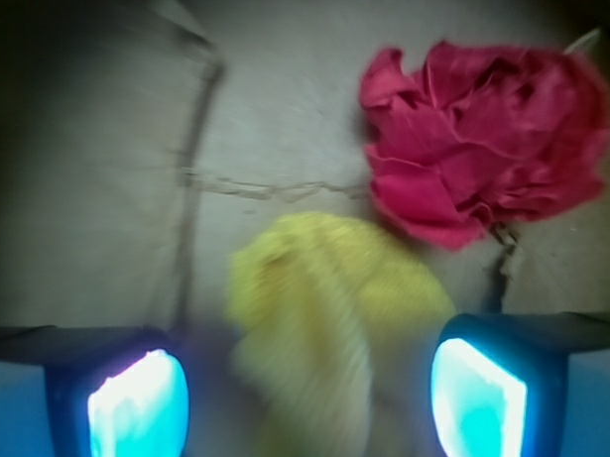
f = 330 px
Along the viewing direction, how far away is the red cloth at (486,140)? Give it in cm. 6.7cm.
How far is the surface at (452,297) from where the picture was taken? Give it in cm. 11.0cm.
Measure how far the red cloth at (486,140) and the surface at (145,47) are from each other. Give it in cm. 10.2cm.
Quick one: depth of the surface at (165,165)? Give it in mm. 102mm.
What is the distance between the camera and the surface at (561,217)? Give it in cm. 11.1cm.
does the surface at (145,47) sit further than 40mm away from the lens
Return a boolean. True
